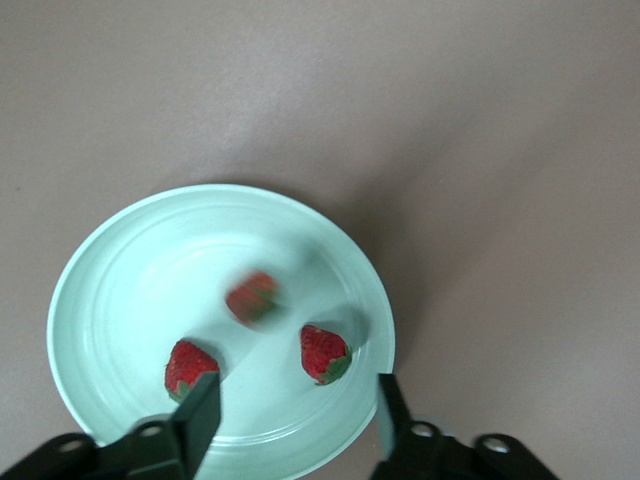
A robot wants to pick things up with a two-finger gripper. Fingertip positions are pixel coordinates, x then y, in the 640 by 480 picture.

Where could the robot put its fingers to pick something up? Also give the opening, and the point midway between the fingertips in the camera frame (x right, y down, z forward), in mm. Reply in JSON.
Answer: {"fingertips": [[318, 307], [328, 388]], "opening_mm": 56, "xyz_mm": [0, 65, 242]}

